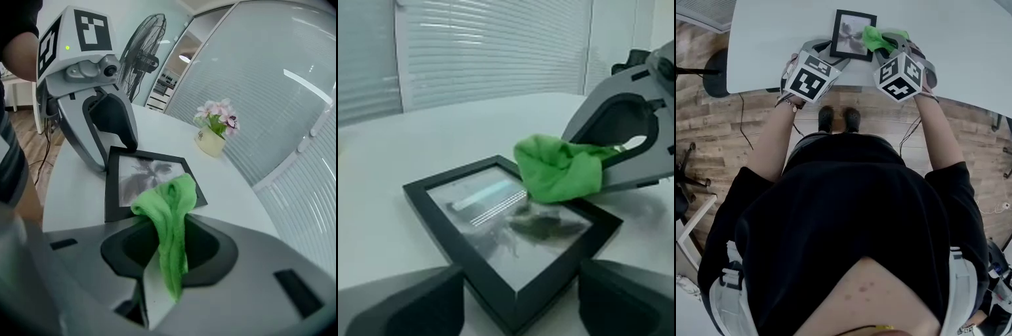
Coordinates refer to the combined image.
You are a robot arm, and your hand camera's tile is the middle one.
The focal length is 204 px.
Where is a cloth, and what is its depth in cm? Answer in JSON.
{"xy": [557, 169], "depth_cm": 15.8}
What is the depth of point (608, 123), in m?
0.173
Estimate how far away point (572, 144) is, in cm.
16.5
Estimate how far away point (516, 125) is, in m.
0.388
